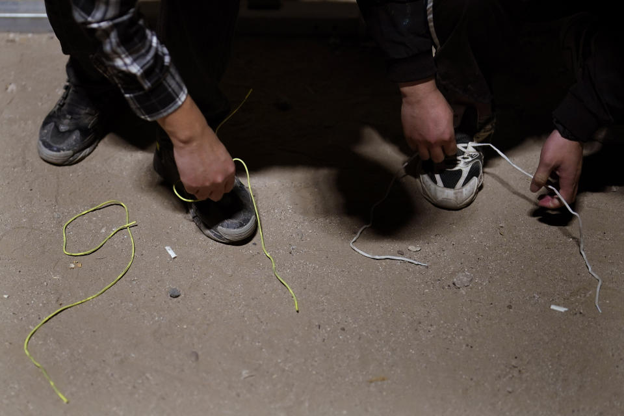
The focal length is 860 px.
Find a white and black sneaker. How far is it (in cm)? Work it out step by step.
Pixel: (454, 176)
Endpoints: (432, 203), (476, 148)
Size in pixels = √((476 − 432)² + (203 − 148)²) = 70 px
Real size ≈ 12.7 cm
Distance from the camera = focal length × real size ÷ size in pixels = 860 × 12.7 ÷ 70 = 156.0 cm
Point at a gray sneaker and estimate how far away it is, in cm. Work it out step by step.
Pixel: (210, 212)
Endpoints: (154, 156), (250, 235)
Size in pixels = √((250 − 154)² + (235 − 156)²) = 124 px
Real size ≈ 21.7 cm
Distance from the camera = focal length × real size ÷ size in pixels = 860 × 21.7 ÷ 124 = 150.5 cm
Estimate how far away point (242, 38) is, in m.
1.992
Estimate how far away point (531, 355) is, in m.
1.347
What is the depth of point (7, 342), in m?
1.356
